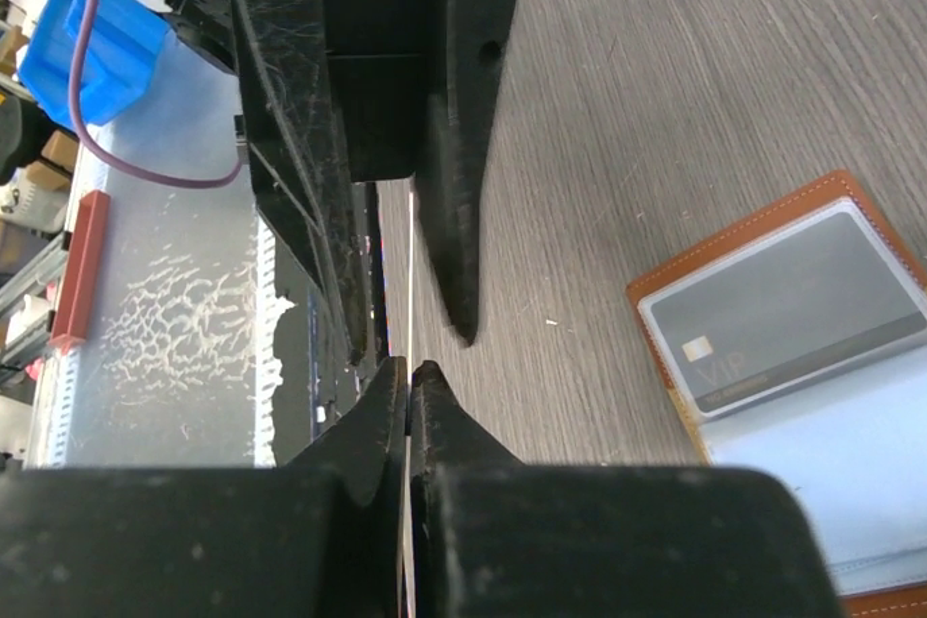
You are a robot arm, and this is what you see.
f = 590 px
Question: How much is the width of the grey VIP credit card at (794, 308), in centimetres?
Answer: 5.4 cm.

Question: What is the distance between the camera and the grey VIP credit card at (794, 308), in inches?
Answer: 9.2 in.

